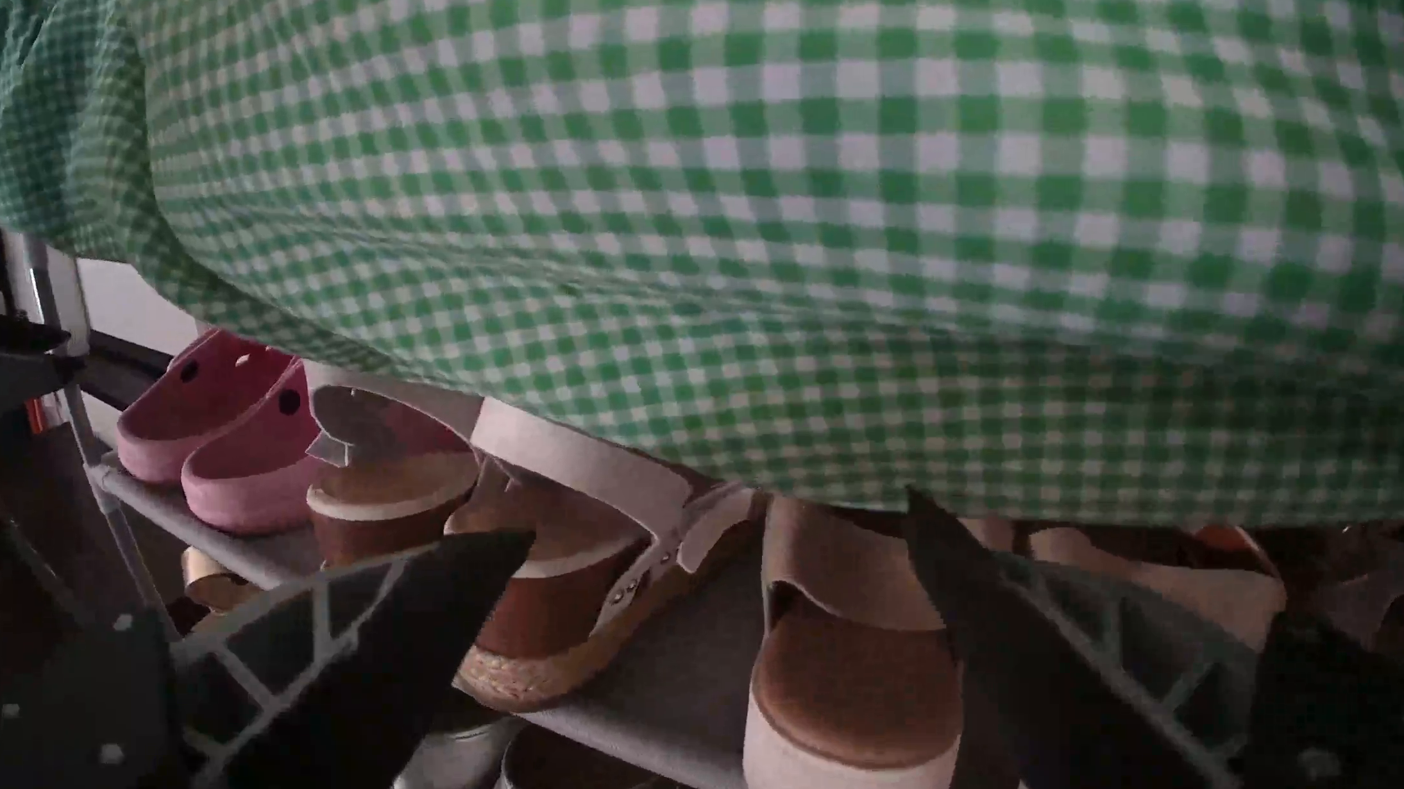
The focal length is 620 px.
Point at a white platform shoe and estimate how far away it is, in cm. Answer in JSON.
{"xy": [855, 727], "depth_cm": 15.7}
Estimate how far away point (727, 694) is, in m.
0.226
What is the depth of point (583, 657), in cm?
21.0
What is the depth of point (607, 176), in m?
0.076
